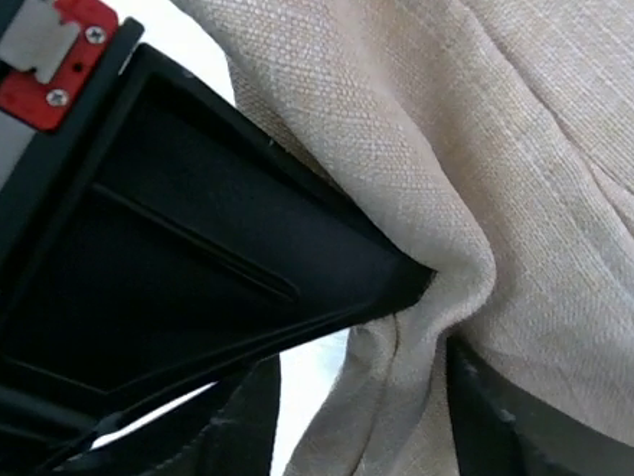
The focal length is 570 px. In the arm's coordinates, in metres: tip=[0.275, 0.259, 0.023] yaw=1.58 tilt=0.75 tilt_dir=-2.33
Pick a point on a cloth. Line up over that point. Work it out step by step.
Cloth: pixel (578, 116)
Spot straight below the gripper: (361, 354)
Error right in the picture ≈ 0.044 m
Error up in the picture ≈ 0.062 m
Picture right, in the arm's axes = (cos(yaw), sin(yaw)) = (cos(1.58), sin(1.58)) = (-0.009, 1.000)
Picture up, in the arm's axes = (-sin(yaw), cos(yaw)) = (-1.000, -0.009)
Move = error right × picture right + error up × picture up = 0.044 × (-0.009, 1.000) + 0.062 × (-1.000, -0.009) = (-0.062, 0.043) m
Target = tip + move = (0.275, 0.259) + (-0.062, 0.043) = (0.213, 0.302) m
Distance to move = √((-0.062)² + 0.043²) = 0.075 m
Lined up to begin with (within 0.02 m)? 0.075 ≥ 0.02, so no
